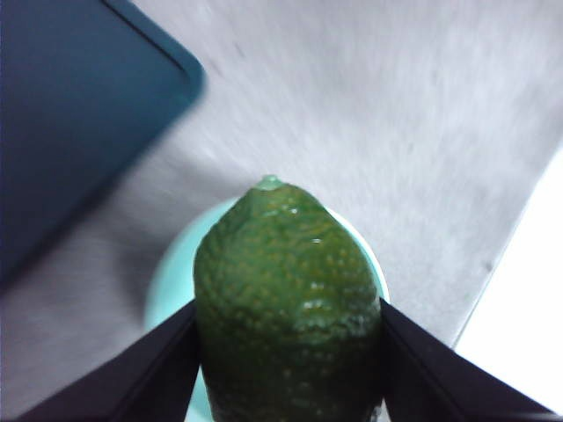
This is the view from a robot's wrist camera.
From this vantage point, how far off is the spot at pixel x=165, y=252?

24 cm

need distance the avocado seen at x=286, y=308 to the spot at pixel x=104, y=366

4 cm

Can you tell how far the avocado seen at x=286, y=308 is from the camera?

9 cm

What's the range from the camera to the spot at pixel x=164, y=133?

26 cm

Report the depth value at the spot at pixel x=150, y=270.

24 cm

